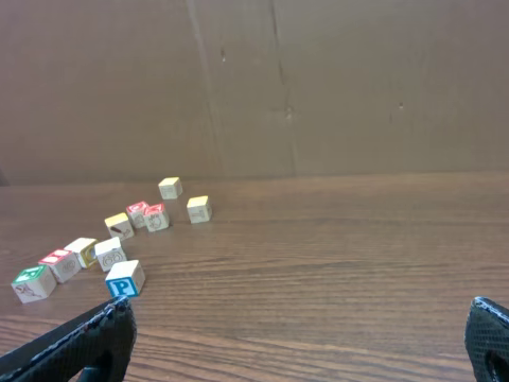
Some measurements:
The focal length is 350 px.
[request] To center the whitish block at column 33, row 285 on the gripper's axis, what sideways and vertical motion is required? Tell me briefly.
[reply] You'd move 31.6cm to the left and 20.1cm down.
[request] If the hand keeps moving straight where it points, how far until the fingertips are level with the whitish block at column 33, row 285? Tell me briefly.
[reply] Something like 24.7cm.
